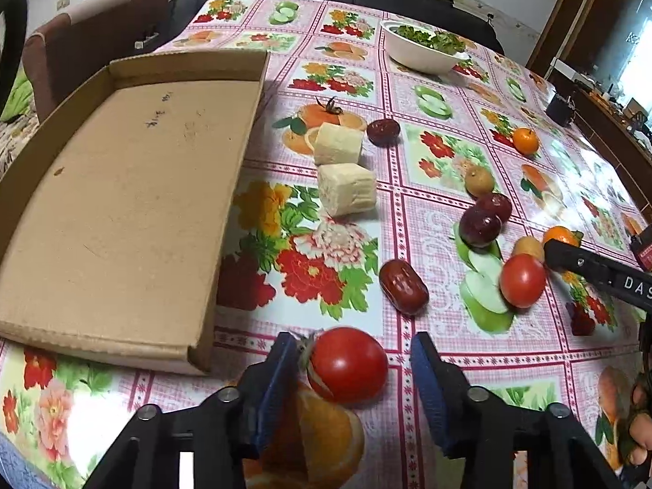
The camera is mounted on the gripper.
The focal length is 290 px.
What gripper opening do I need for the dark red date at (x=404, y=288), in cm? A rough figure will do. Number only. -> 2
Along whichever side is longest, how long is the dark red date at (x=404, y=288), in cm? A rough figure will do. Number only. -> 3
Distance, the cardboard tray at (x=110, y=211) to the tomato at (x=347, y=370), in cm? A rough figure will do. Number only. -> 17
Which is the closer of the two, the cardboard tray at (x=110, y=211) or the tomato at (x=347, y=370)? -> tomato
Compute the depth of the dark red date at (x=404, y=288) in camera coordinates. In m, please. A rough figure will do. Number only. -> 0.14
